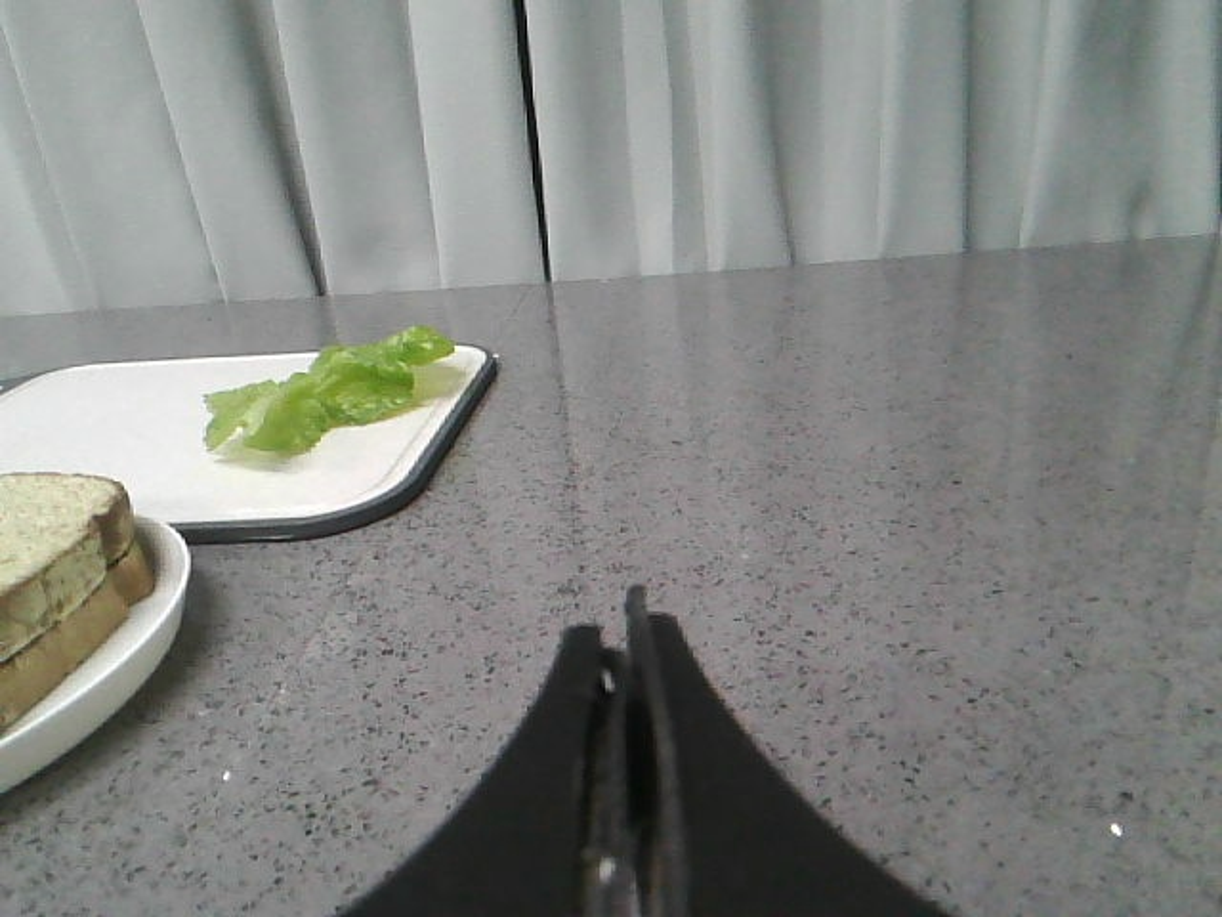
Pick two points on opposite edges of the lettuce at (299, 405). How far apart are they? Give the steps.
Physical size ≈ 13.4 cm
Endpoints: (204, 443), (453, 345)
Size in the image = √((453 − 204)² + (443 − 345)²) = 268 px
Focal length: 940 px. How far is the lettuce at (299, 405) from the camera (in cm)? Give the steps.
Distance from the camera = focal length × physical size / size in the image = 940 × 13.4 / 268 = 47.0 cm
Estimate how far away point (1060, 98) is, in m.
0.68
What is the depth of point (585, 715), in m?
0.09
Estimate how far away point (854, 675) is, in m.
0.27
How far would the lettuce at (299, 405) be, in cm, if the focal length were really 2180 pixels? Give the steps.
Distance from the camera = focal length × physical size / size in the image = 2180 × 13.4 / 268 = 109.0 cm
